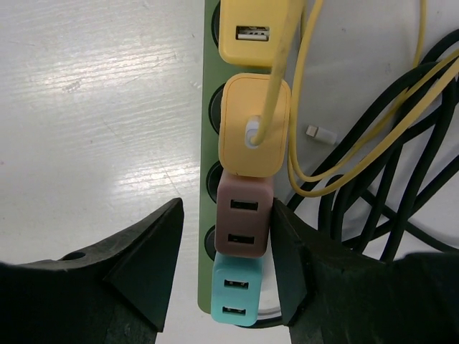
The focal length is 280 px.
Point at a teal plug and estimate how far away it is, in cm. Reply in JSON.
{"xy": [238, 276], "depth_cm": 14.3}
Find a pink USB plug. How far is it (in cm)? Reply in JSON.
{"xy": [244, 197], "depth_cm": 13.1}
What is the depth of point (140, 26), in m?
0.169
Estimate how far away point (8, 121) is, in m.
0.192
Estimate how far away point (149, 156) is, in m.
0.198
